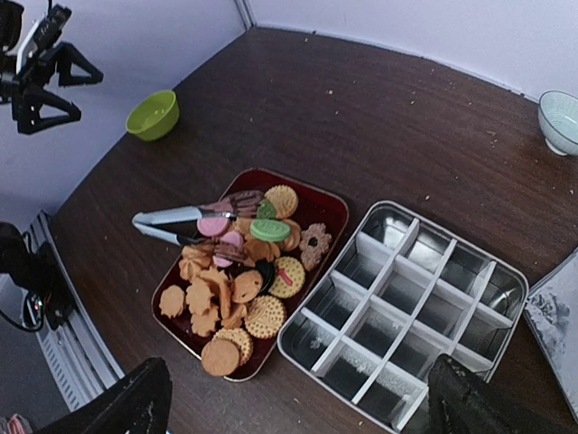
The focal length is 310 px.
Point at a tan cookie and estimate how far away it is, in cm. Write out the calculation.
Pixel: (265, 316)
Endpoints: (255, 337), (275, 297)
Apparent size = √((275 - 255)² + (337 - 297)²) = 45 px
True size ≈ 4.8 cm
Depth = focal length · true size / apparent size = 310 · 4.8 / 45 = 33.1 cm
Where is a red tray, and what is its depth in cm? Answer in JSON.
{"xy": [320, 207], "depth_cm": 37.7}
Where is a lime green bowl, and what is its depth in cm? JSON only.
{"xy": [151, 115], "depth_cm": 55.3}
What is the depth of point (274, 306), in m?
0.32
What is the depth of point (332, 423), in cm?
25.3
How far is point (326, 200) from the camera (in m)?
0.37
